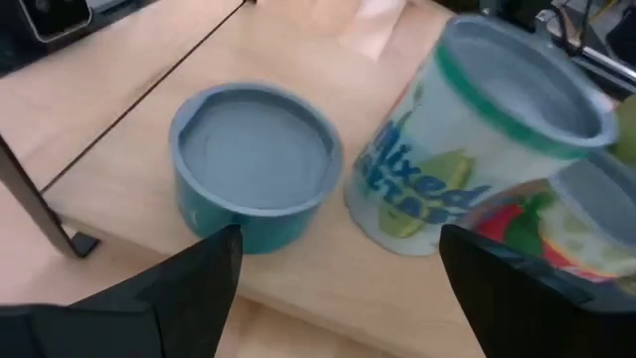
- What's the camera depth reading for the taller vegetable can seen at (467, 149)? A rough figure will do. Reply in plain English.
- It's roughly 4 inches from the lens.
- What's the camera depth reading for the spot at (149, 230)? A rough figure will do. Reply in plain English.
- It's roughly 5 inches from the lens.
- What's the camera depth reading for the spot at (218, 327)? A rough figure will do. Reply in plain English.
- It's roughly 3 inches from the lens.
